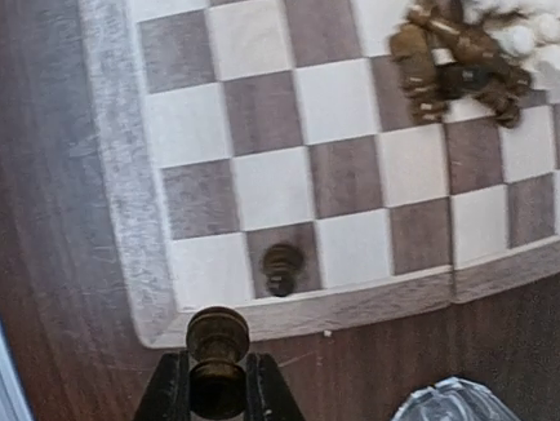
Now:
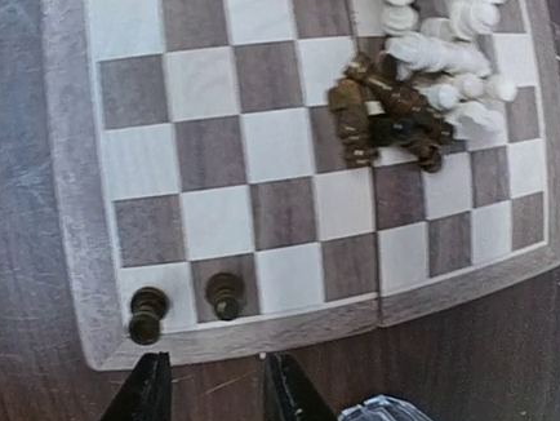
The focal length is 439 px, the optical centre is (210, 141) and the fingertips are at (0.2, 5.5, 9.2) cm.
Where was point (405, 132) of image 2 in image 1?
[477, 82]
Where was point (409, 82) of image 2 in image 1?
[479, 25]
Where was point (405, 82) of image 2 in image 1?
[475, 25]
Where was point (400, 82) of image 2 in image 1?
[469, 25]
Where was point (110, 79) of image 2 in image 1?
[151, 40]
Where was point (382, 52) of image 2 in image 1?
out of view
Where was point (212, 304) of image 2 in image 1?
[267, 278]
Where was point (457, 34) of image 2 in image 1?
out of view
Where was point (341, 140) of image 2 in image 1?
[406, 93]
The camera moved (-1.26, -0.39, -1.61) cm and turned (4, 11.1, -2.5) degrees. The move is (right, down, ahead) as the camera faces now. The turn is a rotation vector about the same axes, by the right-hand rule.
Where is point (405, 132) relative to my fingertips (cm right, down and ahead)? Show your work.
Match in image 1: (477, 82)
Lens distortion: too large to triangulate
Depth by eye ≈ 17.1 cm
Right of the camera ≈ 8.1 cm
Down from the camera ≈ -0.4 cm
From the fingertips = (right, down, depth) - fingertips = (8.1, -0.4, 17.1) - (0.2, 5.5, 9.2) = (7.9, -5.9, 7.9) cm
Would the fingertips close on that exact spot? no
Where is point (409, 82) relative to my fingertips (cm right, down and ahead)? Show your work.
Match in image 1: (479, 25)
Lens distortion: too large to triangulate
Depth by eye ≈ 18.3 cm
Right of the camera ≈ 9.0 cm
Down from the camera ≈ -2.7 cm
From the fingertips = (right, down, depth) - fingertips = (9.0, -2.7, 18.3) - (0.2, 5.5, 9.2) = (8.8, -8.2, 9.1) cm
Would the fingertips close on that exact spot? no
